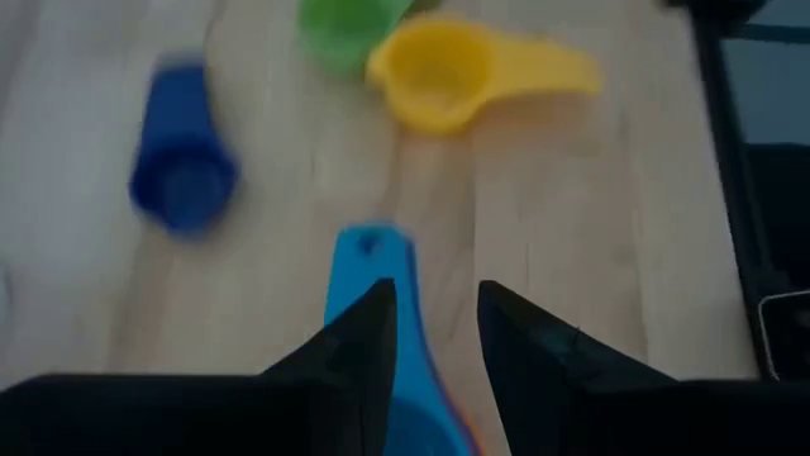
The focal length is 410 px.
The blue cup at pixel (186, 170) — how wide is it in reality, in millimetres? approximately 52 mm
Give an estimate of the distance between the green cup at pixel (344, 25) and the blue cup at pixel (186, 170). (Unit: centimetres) approximately 13.1 cm
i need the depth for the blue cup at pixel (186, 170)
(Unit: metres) approximately 0.224 m
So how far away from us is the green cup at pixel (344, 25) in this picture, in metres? approximately 0.259 m
